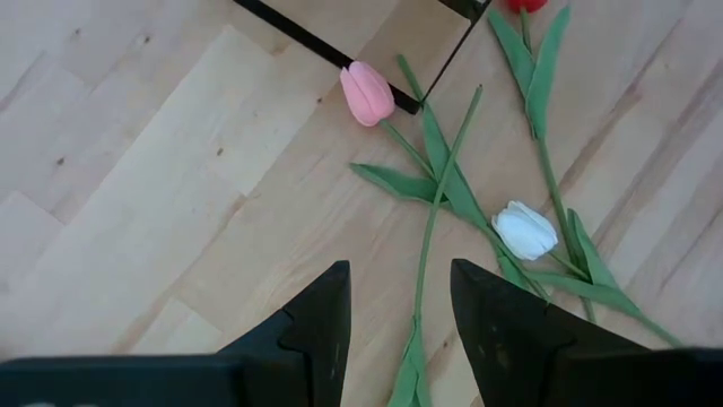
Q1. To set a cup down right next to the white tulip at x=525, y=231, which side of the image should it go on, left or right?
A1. right

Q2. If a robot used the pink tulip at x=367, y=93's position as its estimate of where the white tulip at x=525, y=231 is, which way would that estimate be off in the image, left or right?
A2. left

